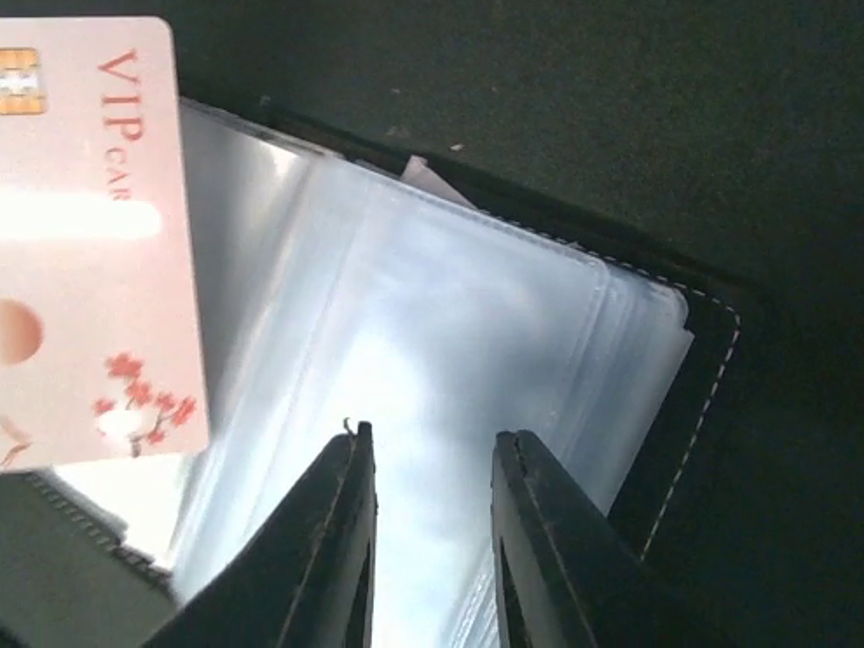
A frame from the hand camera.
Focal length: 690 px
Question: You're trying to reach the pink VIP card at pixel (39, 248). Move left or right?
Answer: Left.

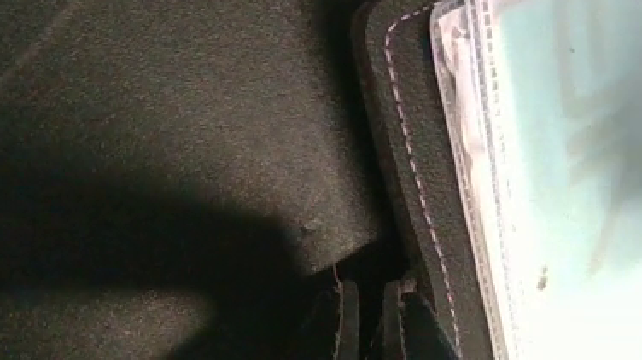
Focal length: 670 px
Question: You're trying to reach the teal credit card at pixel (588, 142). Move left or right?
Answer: Right.

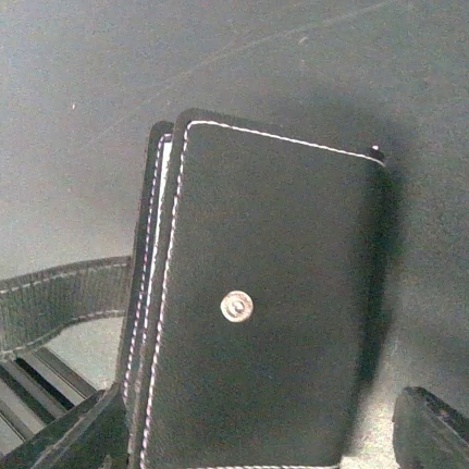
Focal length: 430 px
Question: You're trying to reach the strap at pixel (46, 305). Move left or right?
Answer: Left.

